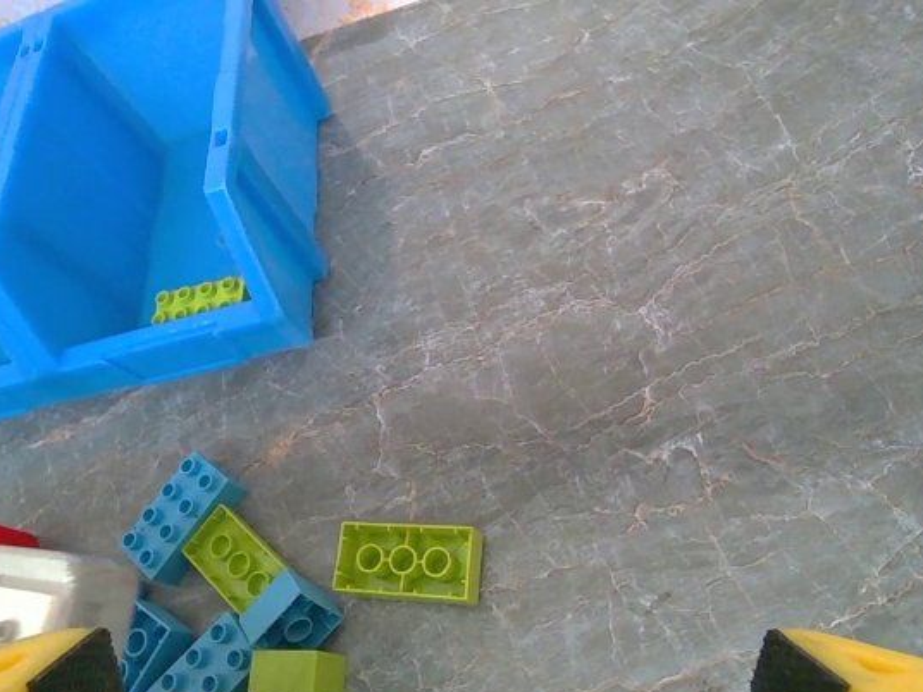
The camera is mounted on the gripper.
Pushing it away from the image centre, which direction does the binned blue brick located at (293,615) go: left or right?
left
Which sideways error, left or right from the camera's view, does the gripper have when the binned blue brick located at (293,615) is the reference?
right
